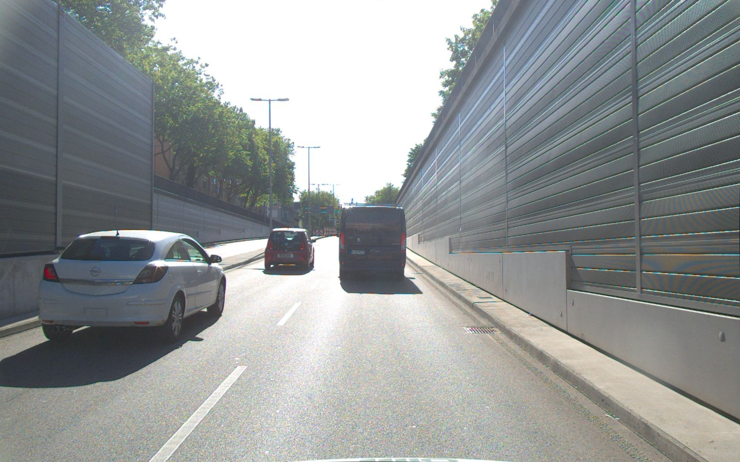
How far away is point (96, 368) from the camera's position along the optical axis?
6830 millimetres

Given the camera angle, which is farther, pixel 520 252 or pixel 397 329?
pixel 520 252

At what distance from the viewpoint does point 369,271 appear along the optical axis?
59.2ft

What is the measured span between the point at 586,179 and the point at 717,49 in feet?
10.2

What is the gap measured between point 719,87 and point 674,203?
1.12m

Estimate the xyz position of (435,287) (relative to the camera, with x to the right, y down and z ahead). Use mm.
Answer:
(1608, 1561, 16905)

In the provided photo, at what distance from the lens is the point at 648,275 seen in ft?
20.5

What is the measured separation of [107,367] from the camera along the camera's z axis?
6.87 meters

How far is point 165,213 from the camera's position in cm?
4360

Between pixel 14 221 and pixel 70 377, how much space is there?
4.50m

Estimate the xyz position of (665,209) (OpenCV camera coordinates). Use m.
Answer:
(2.72, -0.16, 5.87)

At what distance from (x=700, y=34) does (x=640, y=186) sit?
166 cm

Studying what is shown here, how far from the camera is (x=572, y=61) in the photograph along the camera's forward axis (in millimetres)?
8552

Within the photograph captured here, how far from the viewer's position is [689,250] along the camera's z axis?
17.9ft

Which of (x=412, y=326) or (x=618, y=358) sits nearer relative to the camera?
(x=618, y=358)

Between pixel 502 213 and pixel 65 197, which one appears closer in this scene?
pixel 65 197

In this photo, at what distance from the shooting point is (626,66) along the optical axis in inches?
263

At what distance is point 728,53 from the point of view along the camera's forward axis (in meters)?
4.85

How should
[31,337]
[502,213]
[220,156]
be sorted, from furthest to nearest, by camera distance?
[220,156]
[502,213]
[31,337]

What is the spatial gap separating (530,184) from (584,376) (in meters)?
4.93

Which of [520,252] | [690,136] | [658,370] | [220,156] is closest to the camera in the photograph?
[690,136]

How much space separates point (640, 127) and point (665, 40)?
86 cm

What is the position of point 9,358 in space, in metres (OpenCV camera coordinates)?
(-4.19, 1.43, 7.12)
